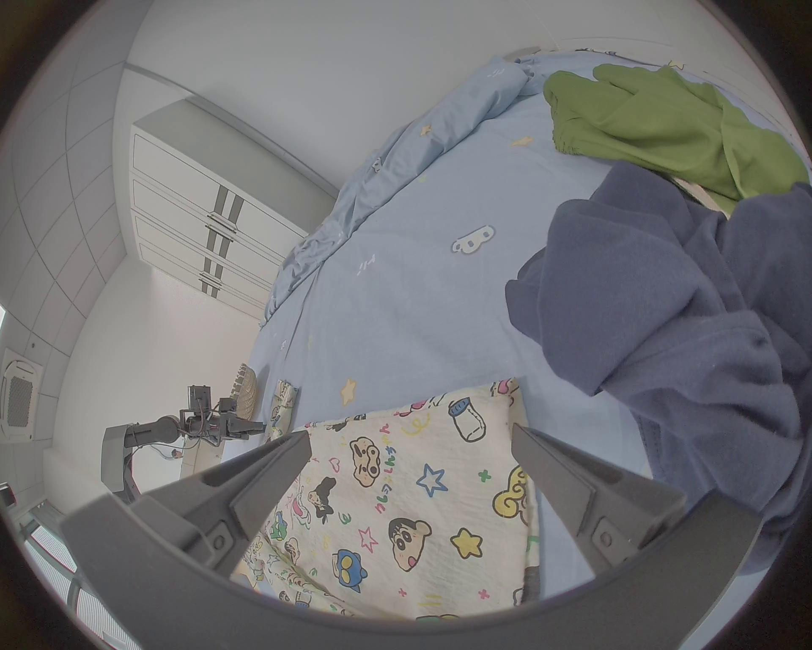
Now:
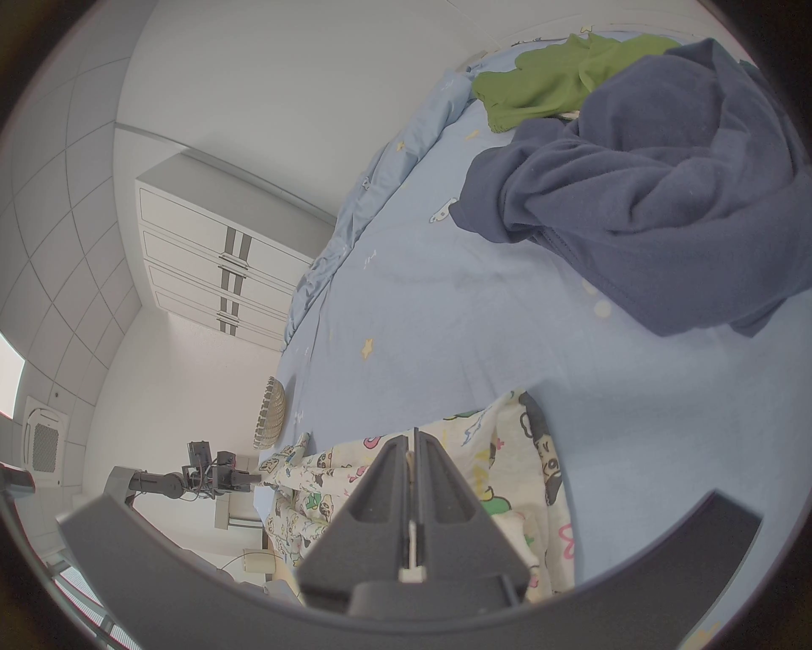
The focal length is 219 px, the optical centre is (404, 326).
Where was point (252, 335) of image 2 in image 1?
[234, 300]
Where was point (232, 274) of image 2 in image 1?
[219, 236]
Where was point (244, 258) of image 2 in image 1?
[233, 220]
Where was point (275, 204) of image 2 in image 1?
[276, 166]
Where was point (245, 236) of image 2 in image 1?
[237, 198]
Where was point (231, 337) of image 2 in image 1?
[213, 300]
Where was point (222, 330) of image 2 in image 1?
[204, 291]
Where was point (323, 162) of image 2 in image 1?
[334, 128]
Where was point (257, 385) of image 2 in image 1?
[233, 352]
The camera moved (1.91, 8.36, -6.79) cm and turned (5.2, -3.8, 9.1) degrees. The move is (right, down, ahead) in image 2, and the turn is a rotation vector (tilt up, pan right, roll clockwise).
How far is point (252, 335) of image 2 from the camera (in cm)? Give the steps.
In image 1: (234, 300)
Lens distortion: too large to triangulate
Estimated depth ≈ 208.0 cm
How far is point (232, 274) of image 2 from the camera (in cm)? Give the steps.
In image 1: (219, 236)
Lens distortion: too large to triangulate
Estimated depth ≈ 142.5 cm
